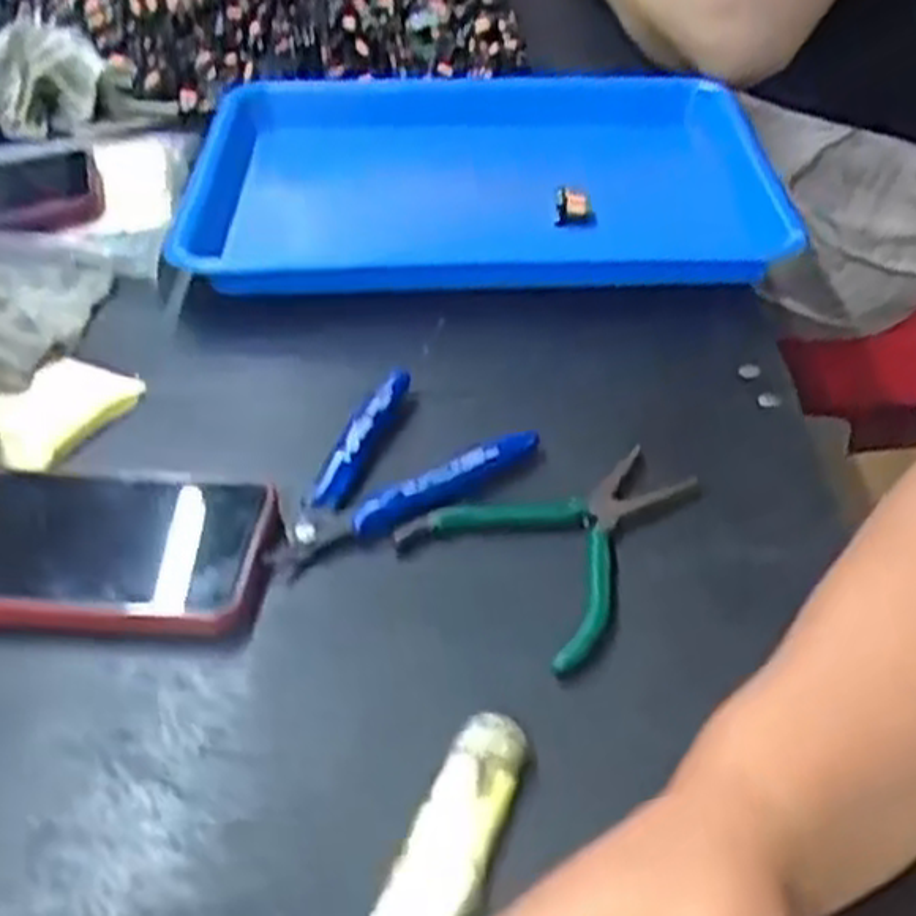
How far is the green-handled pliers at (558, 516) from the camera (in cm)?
45.7
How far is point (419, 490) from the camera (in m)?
0.460
